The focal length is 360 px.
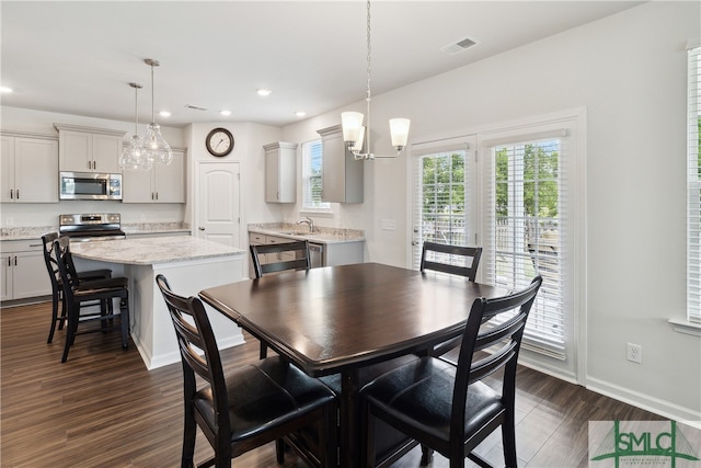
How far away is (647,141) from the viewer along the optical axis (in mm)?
2354

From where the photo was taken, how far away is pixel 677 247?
2256 millimetres

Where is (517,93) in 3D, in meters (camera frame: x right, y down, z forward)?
(1.42, -1.19, 3.04)

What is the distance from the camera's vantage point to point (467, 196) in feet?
11.2

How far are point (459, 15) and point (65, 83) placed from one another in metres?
4.24

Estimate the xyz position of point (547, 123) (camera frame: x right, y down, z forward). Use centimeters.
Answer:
(155, -87, 283)

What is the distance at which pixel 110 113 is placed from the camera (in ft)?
17.4

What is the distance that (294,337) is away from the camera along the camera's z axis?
4.17 ft

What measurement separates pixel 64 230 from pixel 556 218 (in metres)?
6.29

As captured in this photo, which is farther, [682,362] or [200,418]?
[682,362]

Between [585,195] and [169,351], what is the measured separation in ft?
11.6

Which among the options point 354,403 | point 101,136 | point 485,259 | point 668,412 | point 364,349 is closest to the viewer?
point 364,349

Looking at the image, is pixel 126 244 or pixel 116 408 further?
pixel 126 244

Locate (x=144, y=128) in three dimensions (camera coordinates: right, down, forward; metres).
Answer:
(-3.46, -1.76, 6.00)

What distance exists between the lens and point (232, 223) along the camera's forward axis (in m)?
6.03

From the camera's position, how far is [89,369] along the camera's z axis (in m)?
2.89

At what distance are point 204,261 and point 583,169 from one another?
10.3 ft

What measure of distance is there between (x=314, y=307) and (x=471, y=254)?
1.23m

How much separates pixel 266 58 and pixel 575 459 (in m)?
3.71

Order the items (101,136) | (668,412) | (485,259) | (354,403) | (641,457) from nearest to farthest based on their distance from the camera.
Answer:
(354,403)
(641,457)
(668,412)
(485,259)
(101,136)

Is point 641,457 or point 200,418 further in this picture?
point 641,457

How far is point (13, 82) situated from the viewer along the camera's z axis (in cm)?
398

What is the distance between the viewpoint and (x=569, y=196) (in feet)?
8.95
